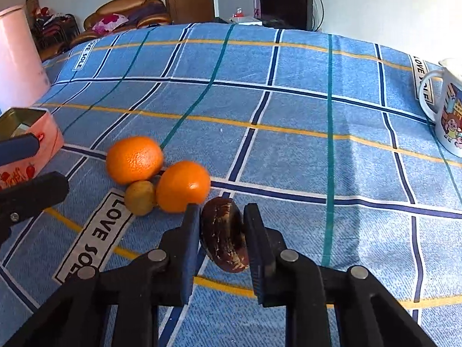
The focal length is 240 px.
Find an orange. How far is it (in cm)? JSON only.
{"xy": [184, 184], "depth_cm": 15.4}
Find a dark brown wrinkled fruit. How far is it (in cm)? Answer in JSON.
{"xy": [222, 237], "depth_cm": 10.6}
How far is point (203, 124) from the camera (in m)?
0.244
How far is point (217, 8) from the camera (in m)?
3.881
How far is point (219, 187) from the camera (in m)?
0.181
